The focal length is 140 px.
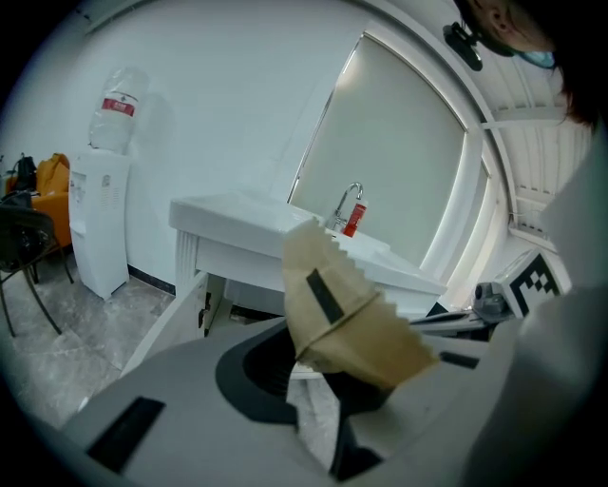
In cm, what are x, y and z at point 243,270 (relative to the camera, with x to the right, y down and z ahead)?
(-12.5, 5.5, 28.6)

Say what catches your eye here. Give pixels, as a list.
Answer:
- tan paper pouch (341, 305)
- water dispenser (100, 224)

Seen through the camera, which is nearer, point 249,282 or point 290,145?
point 249,282

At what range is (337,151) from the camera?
81.2 cm

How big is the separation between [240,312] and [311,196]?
88.6cm

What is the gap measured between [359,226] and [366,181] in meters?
0.327

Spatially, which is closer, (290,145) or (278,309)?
(290,145)

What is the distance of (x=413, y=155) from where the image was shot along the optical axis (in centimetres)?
90.0

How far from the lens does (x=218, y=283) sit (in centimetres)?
57.5

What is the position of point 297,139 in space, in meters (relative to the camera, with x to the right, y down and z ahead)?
(-0.027, -0.531, 0.631)

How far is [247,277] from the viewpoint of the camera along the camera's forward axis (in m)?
0.293

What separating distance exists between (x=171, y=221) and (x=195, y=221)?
0.161ft

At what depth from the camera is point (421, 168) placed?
0.948 m

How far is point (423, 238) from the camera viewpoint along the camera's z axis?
1185 mm

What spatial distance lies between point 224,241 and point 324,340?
22.5 centimetres

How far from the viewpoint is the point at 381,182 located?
3.035 ft

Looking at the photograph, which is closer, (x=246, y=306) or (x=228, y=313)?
(x=228, y=313)

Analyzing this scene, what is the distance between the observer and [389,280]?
34.8 cm
